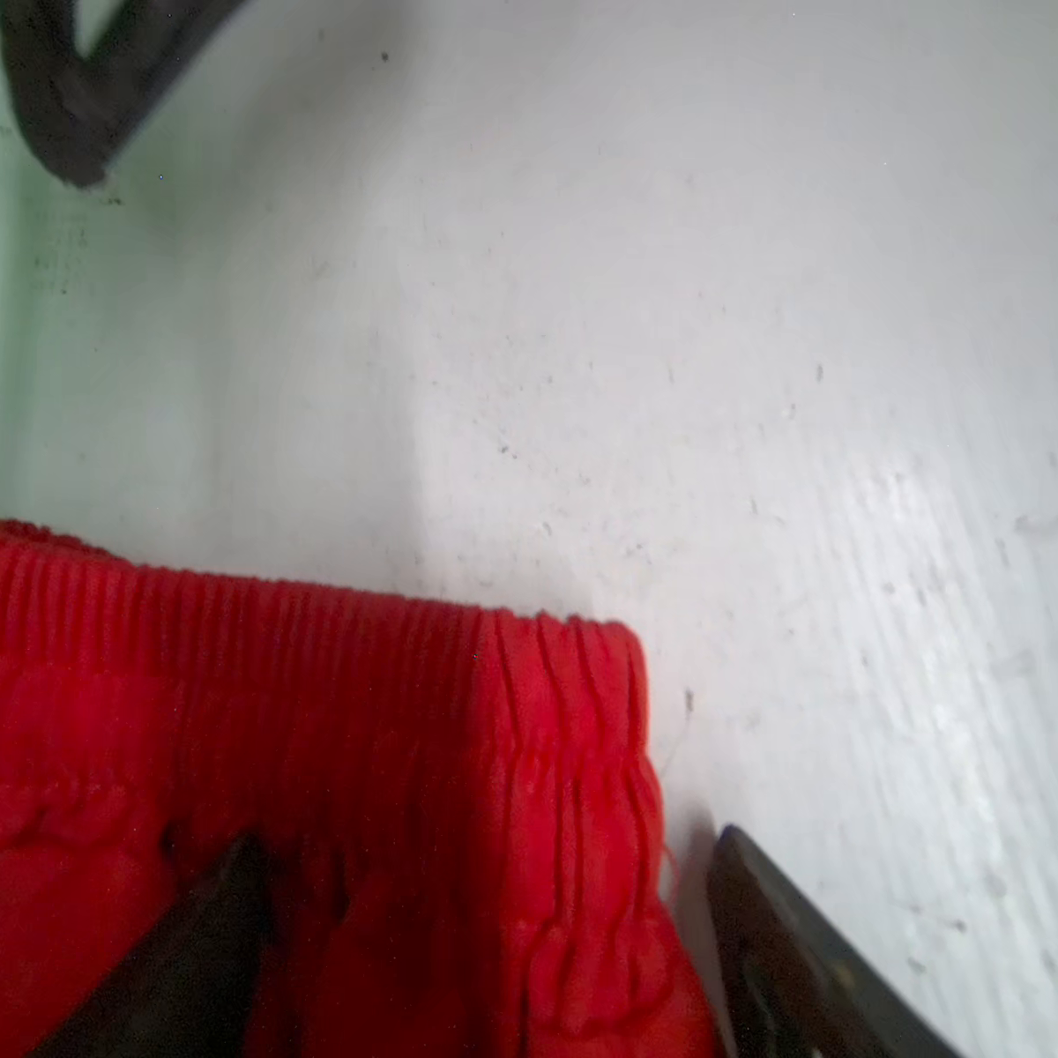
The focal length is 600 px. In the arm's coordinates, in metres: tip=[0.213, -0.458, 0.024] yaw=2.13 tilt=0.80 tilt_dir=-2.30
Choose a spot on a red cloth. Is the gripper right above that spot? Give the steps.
Red cloth: pixel (98, 733)
Spot straight below the gripper: (476, 859)
Gap right in the image ≈ -0.056 m
Gap up in the image ≈ 0.018 m
Image right, in the arm's axes = (cos(yaw), sin(yaw)) = (cos(2.13), sin(2.13)) = (-0.531, 0.848)
Image up, in the arm's axes = (-sin(yaw), cos(yaw)) = (-0.848, -0.531)
Move = gap right * image right + gap up * image up = -0.056 * (-0.531, 0.848) + 0.018 * (-0.848, -0.531) = (0.014, -0.057) m
New position = tip + move = (0.213, -0.458) + (0.014, -0.057) = (0.227, -0.515) m
Distance to move = sqrt(0.014^2 + (-0.057)^2) = 0.059 m
Lined up (within 0.02 m)? 0.059 >= 0.02, so no
